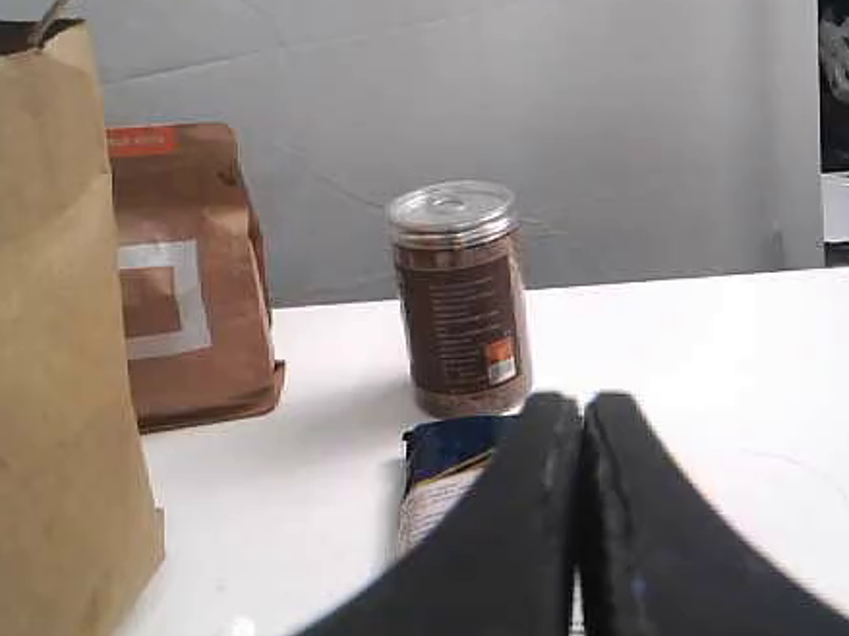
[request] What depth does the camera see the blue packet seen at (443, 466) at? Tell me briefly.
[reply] The depth of the blue packet seen at (443, 466) is 48.3cm.
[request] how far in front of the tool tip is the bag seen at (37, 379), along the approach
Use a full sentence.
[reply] The axial distance from the jaws to the bag seen at (37, 379) is 18.8cm.
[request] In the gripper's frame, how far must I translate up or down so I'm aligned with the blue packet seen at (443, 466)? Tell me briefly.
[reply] Go 20.0cm down.
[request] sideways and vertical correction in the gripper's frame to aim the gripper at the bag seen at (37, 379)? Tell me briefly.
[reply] Shift 17.7cm left and 8.2cm down.
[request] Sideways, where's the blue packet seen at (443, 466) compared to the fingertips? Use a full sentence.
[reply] The off-center distance of the blue packet seen at (443, 466) from the gripper centerline is 6.0cm left.
